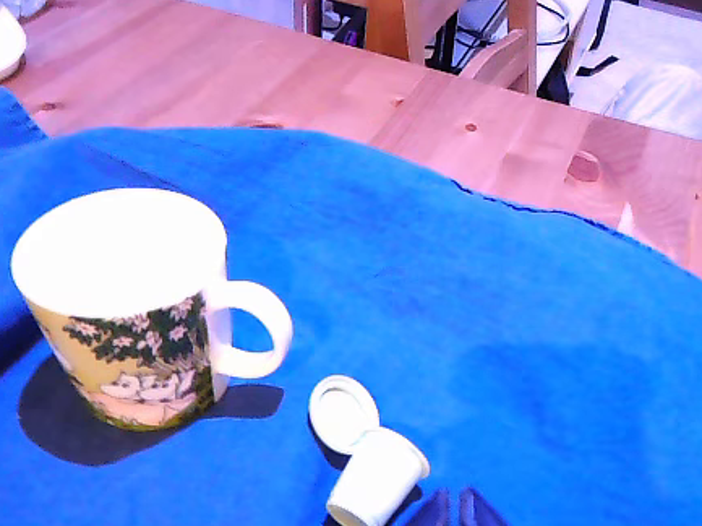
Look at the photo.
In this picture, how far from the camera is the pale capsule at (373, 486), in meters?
roughly 0.300 m
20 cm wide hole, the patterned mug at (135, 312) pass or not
yep
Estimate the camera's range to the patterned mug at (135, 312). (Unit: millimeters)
roughly 278 mm
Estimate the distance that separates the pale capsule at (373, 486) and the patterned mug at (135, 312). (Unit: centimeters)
roughly 11.5 cm
